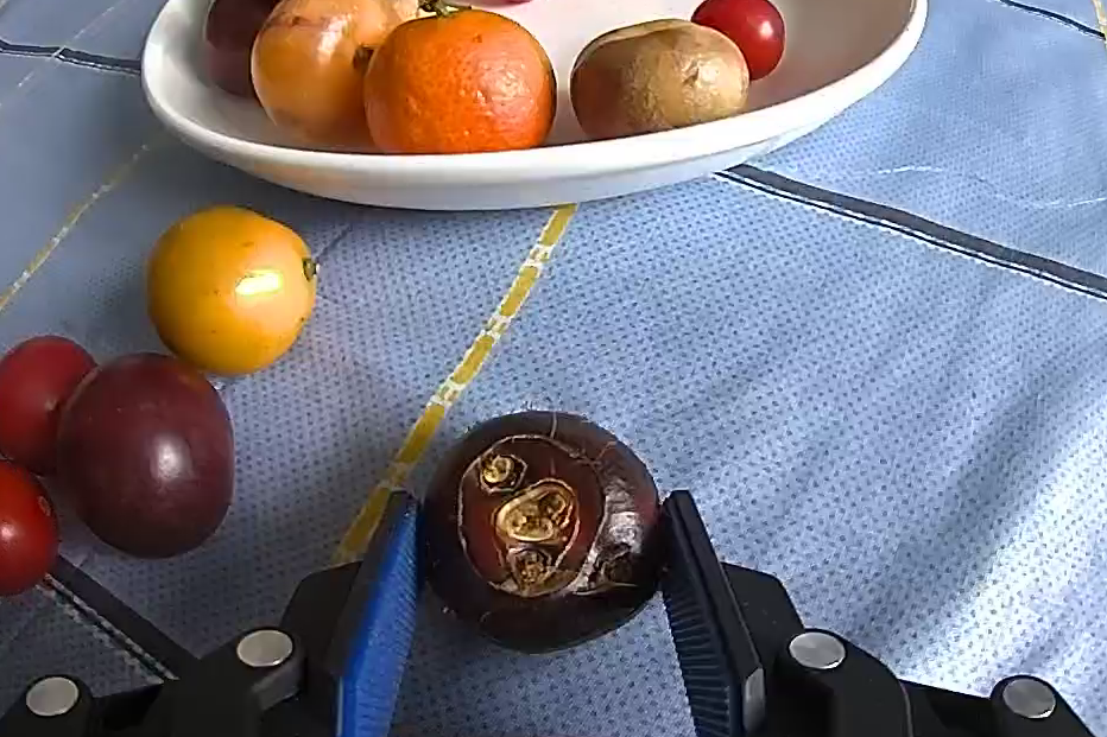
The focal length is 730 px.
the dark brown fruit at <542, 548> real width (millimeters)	37
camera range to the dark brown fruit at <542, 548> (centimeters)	11
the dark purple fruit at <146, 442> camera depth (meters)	0.12
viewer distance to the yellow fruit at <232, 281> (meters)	0.14
